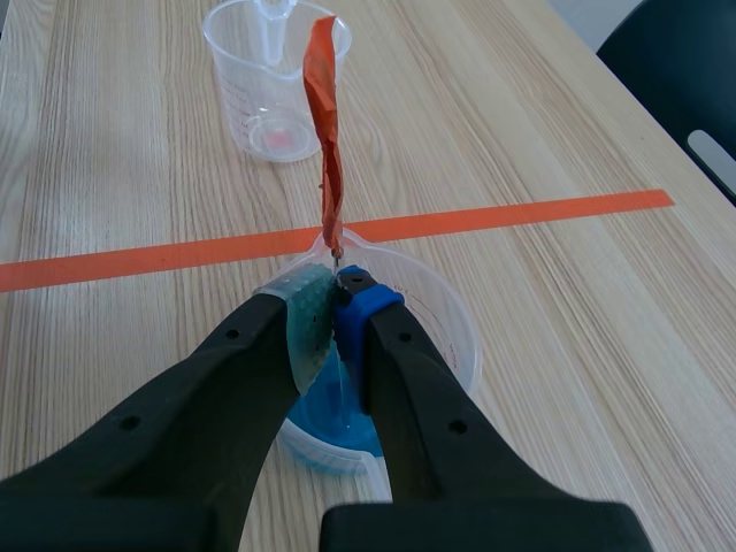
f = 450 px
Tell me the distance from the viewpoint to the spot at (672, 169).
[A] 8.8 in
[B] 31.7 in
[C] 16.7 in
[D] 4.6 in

[C]

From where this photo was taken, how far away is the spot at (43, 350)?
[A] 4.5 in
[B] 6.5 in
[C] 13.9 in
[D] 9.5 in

[D]

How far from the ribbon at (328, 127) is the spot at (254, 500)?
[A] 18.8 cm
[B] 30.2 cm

[A]

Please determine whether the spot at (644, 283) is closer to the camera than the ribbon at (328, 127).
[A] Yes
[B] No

[B]

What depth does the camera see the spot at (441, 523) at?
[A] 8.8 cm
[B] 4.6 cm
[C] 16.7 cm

[B]

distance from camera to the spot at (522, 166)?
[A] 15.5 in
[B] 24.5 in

[A]

